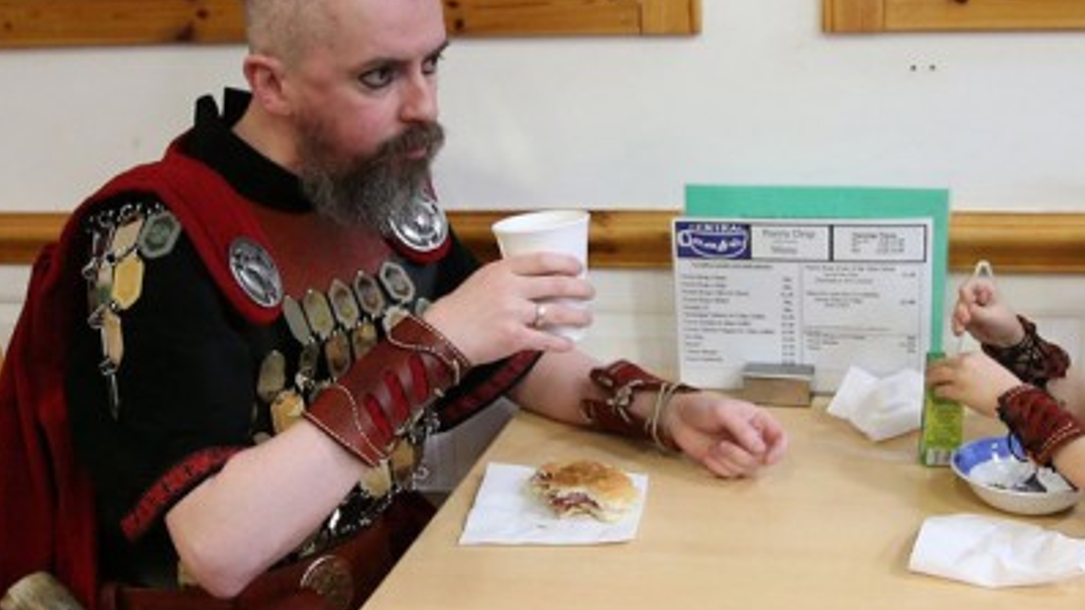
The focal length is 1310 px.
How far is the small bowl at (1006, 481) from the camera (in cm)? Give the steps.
Opposite edges: (965, 443), (1054, 517)
Physical size ≈ 11.4 cm
Size in the image = sqrt((1054 - 965)^2 + (517 - 443)^2) = 116 px
Depth = focal length * physical size / size in the image = 1310 * 11.4 / 116 = 128.7 cm
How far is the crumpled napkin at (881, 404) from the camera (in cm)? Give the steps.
Opposite edges: (825, 404), (924, 404)
Physical size ≈ 11.1 cm
Size in the image = 924 - 825 = 99 px
Depth = focal length * physical size / size in the image = 1310 * 11.1 / 99 = 146.9 cm
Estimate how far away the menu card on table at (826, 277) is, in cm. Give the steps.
Opposite edges: (673, 289), (949, 289)
Physical size ≈ 32.8 cm
Size in the image = 949 - 673 = 276 px
Depth = focal length * physical size / size in the image = 1310 * 32.8 / 276 = 155.7 cm
